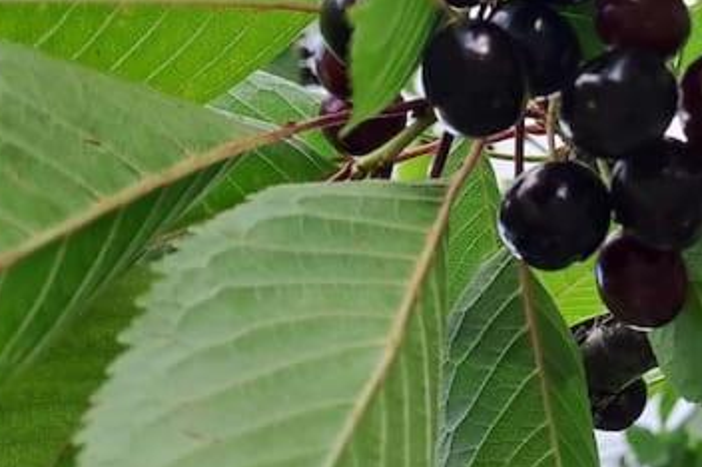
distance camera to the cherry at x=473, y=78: 309 mm
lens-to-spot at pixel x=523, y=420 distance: 345 mm
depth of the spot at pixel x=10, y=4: 304 mm
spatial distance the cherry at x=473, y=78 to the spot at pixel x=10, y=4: 72 mm
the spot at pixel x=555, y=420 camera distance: 345 mm
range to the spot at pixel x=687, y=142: 337 mm
